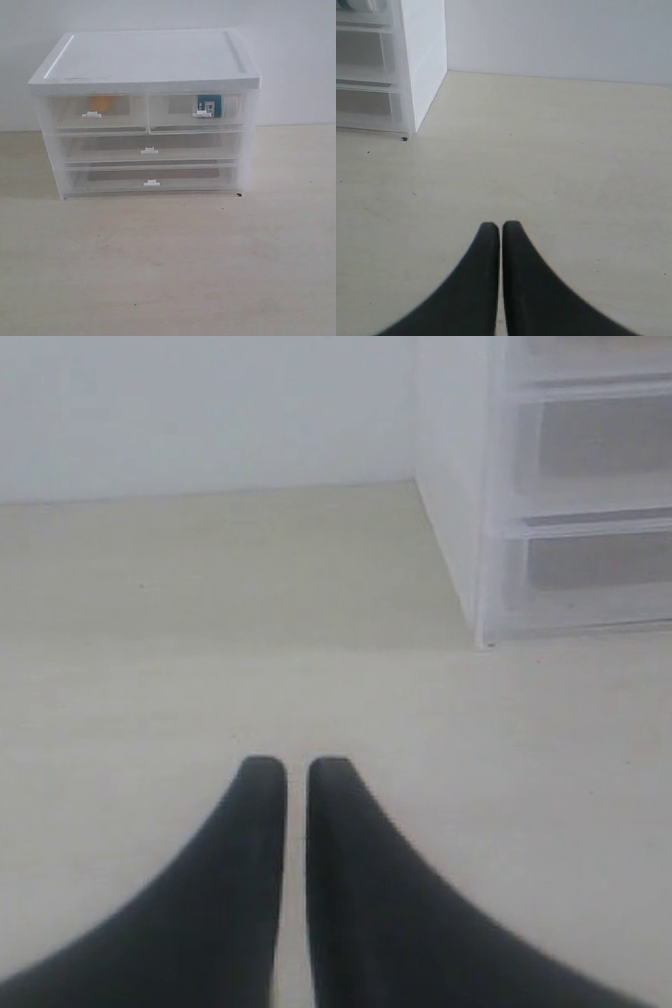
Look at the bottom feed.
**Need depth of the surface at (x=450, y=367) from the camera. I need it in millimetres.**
486 mm

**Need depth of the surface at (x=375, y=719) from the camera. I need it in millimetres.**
431 mm

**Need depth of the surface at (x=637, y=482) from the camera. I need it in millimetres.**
438 mm

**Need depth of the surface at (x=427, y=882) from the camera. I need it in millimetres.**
84 mm

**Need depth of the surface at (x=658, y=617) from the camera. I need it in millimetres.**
481 mm

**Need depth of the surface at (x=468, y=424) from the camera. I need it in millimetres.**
448 mm

